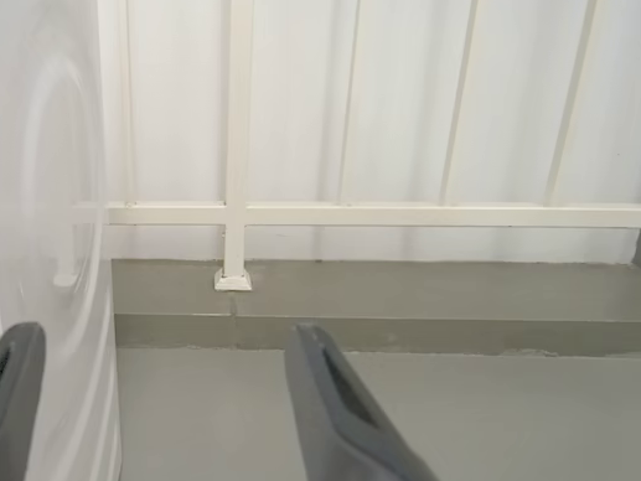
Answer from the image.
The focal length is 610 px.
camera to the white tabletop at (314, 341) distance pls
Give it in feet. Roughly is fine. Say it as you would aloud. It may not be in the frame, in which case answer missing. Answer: missing
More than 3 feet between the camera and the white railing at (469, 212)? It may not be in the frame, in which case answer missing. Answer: Yes.
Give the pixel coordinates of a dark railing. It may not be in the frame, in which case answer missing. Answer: missing
